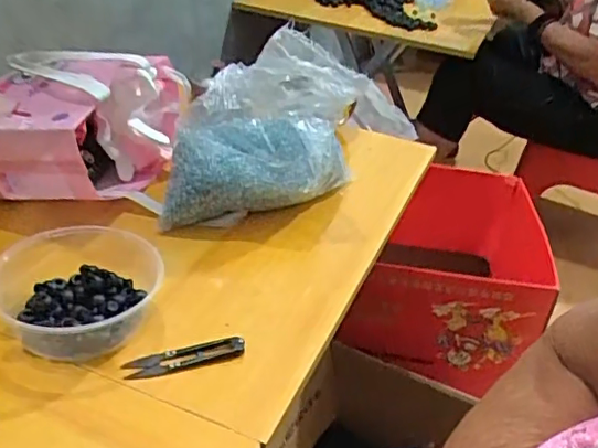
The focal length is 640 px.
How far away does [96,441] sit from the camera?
1.560ft

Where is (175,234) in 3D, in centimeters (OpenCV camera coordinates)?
(-13.5, 1.1, 70.2)

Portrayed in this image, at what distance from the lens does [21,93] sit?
2.243ft

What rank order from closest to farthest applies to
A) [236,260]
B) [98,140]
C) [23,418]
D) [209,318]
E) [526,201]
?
[23,418] → [209,318] → [236,260] → [98,140] → [526,201]

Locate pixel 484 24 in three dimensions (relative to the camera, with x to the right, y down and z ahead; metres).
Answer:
(0.428, -0.459, 1.475)

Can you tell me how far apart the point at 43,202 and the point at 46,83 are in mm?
128

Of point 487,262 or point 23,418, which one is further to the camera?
point 487,262

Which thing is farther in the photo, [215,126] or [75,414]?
[215,126]

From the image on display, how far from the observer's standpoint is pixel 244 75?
2.287 feet

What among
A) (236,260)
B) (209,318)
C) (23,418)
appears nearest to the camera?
(23,418)

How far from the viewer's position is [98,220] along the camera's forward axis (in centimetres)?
70.8

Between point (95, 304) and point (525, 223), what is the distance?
0.931m

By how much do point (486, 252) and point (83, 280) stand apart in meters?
0.911

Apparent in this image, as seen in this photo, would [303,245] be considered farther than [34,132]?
Yes

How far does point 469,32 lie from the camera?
1443 mm

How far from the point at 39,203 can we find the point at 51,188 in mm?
36

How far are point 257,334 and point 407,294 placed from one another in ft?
1.385

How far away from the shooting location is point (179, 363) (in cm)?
54.2

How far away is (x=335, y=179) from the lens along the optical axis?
0.791m

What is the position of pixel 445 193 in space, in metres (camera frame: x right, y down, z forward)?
(0.274, -0.057, 1.201)

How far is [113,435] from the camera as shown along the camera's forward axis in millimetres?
481

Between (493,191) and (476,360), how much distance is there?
13.79 inches

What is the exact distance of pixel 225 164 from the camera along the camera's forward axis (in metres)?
0.683
